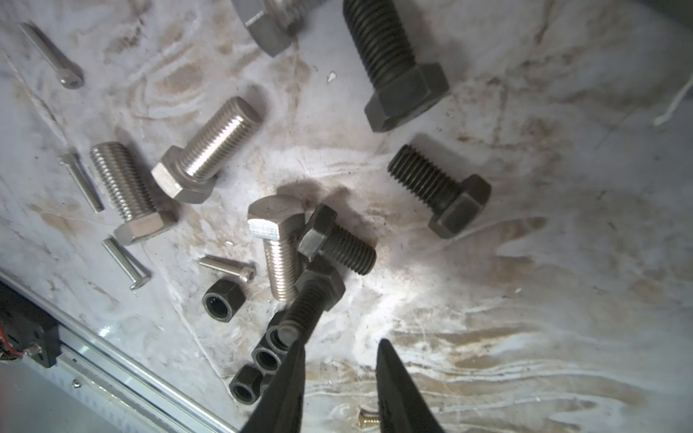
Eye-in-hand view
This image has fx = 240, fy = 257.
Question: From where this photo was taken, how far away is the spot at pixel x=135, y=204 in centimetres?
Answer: About 13.0 centimeters

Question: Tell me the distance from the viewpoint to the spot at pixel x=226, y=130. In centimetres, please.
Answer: About 10.1 centimeters

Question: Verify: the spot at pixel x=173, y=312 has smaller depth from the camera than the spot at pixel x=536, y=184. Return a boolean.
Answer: False

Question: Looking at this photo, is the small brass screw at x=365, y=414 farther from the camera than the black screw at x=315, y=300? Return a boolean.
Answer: True

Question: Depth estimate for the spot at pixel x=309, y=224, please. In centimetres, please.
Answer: About 10.0 centimeters

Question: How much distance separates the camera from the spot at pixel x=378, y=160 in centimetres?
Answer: About 10.3 centimeters

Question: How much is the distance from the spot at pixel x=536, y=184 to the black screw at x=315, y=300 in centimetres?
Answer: About 9.8 centimeters

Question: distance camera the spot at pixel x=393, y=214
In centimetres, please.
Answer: About 10.9 centimeters

